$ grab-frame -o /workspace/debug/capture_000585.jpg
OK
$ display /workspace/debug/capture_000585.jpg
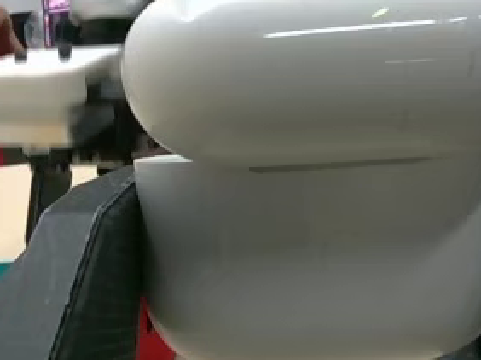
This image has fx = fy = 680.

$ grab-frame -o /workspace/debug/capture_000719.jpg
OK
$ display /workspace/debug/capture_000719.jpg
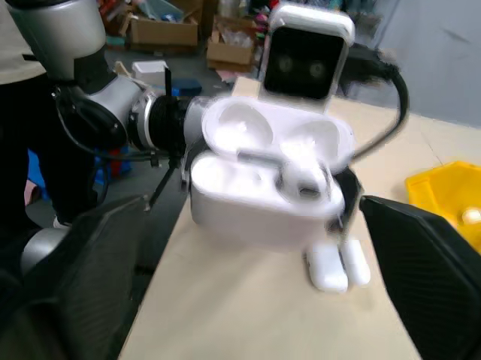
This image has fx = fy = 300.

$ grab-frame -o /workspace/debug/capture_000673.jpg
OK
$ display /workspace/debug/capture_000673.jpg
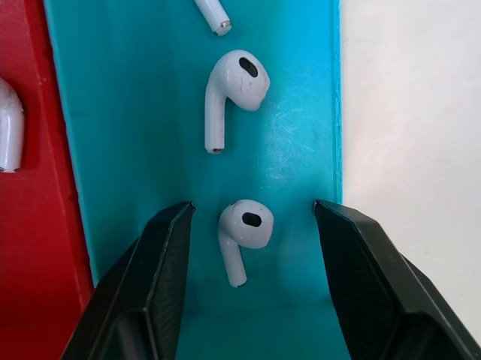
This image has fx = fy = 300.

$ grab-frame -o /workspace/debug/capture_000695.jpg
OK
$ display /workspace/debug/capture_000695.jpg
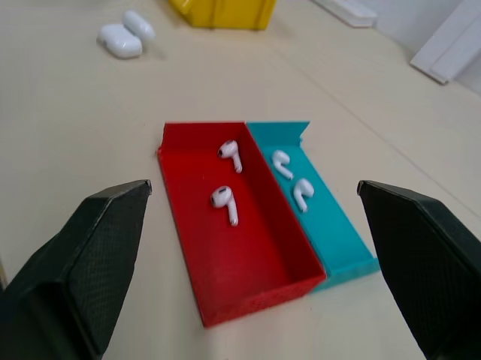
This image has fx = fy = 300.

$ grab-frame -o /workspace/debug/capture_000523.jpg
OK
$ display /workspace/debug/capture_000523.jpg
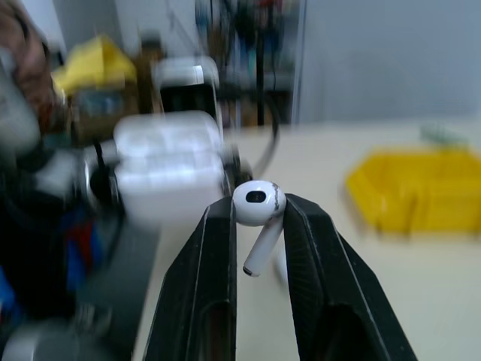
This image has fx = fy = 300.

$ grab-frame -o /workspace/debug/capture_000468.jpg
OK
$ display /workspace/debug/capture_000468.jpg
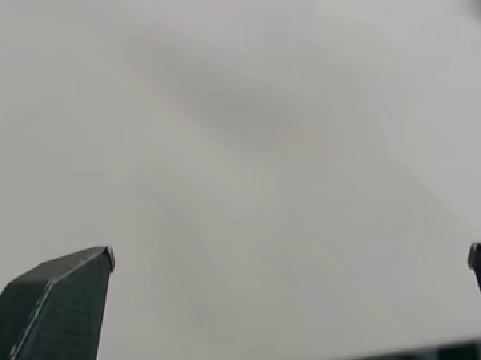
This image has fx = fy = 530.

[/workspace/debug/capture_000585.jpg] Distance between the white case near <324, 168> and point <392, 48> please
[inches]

About 0.7 inches.

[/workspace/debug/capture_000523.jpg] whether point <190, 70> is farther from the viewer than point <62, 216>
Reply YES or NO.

NO.

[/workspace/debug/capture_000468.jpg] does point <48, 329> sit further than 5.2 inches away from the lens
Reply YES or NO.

NO.

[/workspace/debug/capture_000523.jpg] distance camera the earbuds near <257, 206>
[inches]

About 3.7 inches.

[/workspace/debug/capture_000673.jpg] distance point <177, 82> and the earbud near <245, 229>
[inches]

About 2.1 inches.

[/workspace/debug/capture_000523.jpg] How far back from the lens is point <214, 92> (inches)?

About 7.9 inches.

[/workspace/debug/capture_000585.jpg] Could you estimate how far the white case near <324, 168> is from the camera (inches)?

About 3.4 inches.

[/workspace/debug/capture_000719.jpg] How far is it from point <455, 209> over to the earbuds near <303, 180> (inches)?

About 15.5 inches.

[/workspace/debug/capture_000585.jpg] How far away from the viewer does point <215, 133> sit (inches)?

About 3.1 inches.

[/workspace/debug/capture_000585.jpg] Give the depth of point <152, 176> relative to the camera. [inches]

About 3.6 inches.

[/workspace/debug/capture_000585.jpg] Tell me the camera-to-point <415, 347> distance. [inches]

About 3.6 inches.

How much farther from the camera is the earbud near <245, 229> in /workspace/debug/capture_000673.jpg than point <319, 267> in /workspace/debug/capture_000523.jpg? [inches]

1.3 inches.

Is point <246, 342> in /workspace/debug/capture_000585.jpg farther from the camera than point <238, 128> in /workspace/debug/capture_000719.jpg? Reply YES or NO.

NO.

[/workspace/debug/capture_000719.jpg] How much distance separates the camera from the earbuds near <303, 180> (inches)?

About 3.8 inches.

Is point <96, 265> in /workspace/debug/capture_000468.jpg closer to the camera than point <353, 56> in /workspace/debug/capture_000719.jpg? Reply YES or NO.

YES.

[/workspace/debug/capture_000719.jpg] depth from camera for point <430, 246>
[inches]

About 2.6 inches.

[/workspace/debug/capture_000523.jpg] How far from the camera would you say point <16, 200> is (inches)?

About 10.7 inches.

